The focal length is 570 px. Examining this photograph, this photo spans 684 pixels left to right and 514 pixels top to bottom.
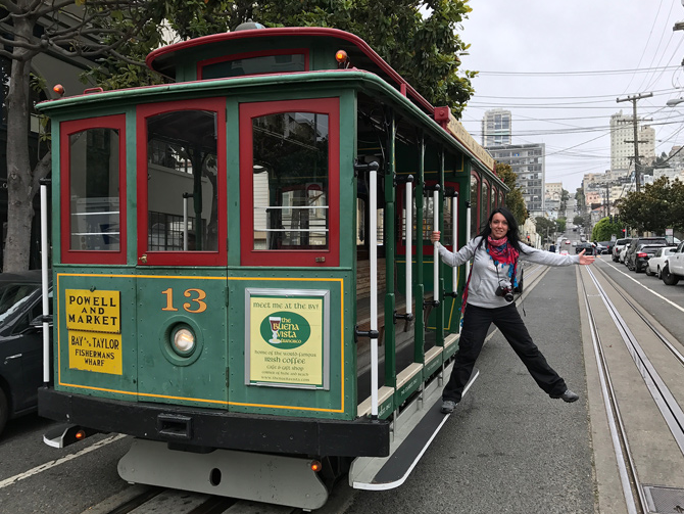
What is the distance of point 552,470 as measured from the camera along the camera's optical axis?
180 inches

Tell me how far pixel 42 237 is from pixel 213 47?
1.82 metres

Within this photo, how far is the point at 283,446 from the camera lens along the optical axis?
10.8 ft

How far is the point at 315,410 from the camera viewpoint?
3.35 m

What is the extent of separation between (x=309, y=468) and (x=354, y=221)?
157 centimetres

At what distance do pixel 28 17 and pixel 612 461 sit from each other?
936cm

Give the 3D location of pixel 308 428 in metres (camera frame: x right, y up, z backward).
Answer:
(-0.19, -0.98, -3.27)

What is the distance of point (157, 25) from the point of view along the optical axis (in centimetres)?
809

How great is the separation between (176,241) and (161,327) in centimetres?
56

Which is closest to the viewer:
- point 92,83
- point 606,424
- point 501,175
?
point 606,424

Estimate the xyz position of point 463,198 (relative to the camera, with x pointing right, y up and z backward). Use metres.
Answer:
(1.37, 0.65, -6.48)

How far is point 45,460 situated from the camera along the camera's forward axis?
477 centimetres

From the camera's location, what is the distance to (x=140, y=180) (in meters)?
3.75

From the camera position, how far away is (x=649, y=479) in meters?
4.41

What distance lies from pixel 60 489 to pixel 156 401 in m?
1.30

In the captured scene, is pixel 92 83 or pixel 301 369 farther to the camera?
pixel 92 83

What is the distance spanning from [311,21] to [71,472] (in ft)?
24.8

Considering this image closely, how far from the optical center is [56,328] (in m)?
4.01

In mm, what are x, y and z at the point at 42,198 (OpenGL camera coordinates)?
(-2098, 407, -4002)

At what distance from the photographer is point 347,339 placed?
10.8 feet

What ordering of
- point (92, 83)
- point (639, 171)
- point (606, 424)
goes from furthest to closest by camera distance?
point (639, 171)
point (92, 83)
point (606, 424)

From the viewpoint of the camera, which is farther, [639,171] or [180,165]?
[639,171]

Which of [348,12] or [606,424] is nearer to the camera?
[606,424]
